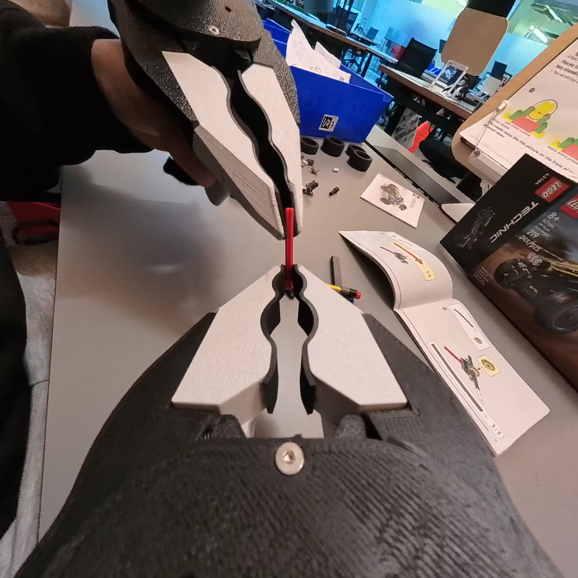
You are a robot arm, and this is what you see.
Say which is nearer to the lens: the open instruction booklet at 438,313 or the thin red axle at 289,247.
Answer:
the thin red axle
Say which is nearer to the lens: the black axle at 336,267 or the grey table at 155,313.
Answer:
the grey table
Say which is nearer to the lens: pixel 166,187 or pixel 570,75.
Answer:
pixel 166,187
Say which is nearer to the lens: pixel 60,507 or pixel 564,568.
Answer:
pixel 60,507
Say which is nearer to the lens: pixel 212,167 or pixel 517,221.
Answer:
pixel 212,167
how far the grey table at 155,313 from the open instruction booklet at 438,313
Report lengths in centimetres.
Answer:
28.2 cm
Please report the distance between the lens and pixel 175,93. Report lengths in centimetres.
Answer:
11.2 cm
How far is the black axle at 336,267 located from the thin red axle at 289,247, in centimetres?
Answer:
14.3 cm
